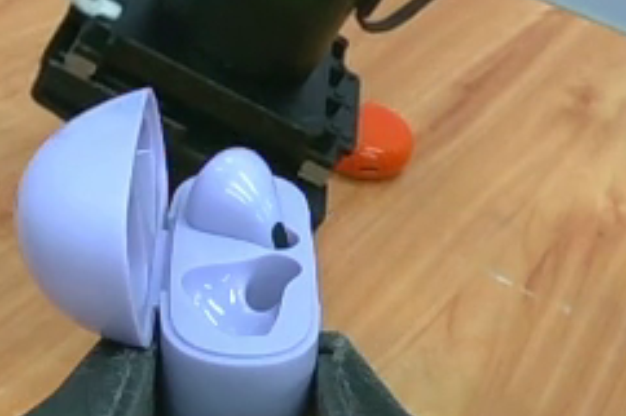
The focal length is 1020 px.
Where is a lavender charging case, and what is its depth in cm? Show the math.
Pixel: (234, 308)
Edge pixels: (68, 121), (306, 397)
Span in the image = sqrt((306 - 68)^2 + (397 - 121)^2) = 364 px
True span: about 4.6 cm
Distance from the camera = focal length * true span / span in the image = 1020 * 4.6 / 364 = 12.9 cm
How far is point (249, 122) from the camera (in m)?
0.30
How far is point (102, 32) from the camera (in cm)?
29.3
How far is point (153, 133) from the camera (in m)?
0.14
